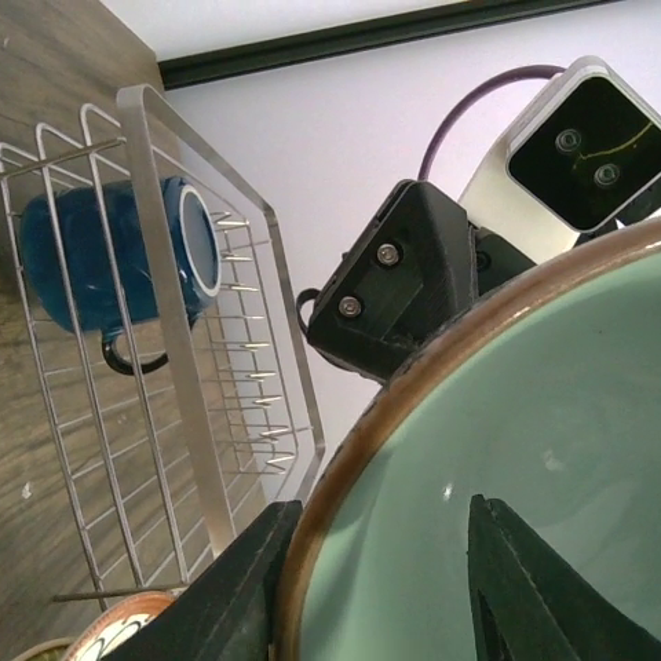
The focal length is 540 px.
Is the pointing axis of your fingers within 2 inches of the blue mug? True or false?
=> false
